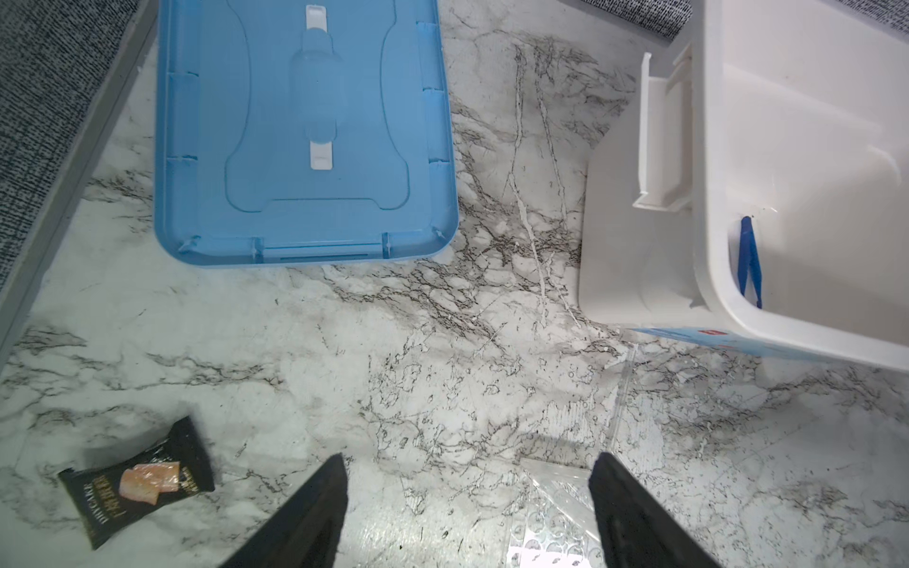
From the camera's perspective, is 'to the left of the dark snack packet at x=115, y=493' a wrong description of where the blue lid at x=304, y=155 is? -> Yes.
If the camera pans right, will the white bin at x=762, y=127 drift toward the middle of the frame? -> Yes.
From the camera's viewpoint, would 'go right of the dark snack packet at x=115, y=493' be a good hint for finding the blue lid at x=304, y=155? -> Yes.
